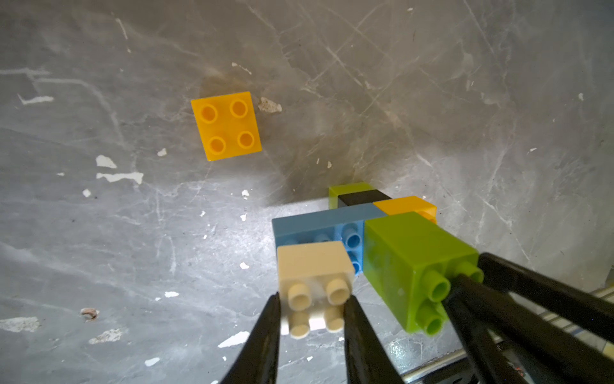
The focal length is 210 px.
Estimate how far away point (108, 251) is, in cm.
13.9
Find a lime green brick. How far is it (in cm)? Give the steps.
Position in the image: (414, 256)
Edges: (382, 298), (442, 229)
Span in pixels = sqrt((442 - 382)**2 + (298 - 229)**2) = 91 px
Real span ~ 4.1 cm
Depth = focal length * real span / span in pixels = 210 * 4.1 / 91 = 9.5 cm
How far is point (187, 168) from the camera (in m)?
0.138
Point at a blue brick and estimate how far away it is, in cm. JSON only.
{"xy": [337, 224], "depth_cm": 11.4}
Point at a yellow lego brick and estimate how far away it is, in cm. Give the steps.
Position in the image: (224, 115)
Edges: (199, 131), (255, 119)
Span in pixels = sqrt((255 - 199)**2 + (131 - 119)**2) = 57 px
Real span ~ 3.1 cm
Depth = focal length * real span / span in pixels = 210 * 3.1 / 57 = 11.4 cm
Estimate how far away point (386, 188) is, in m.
0.182
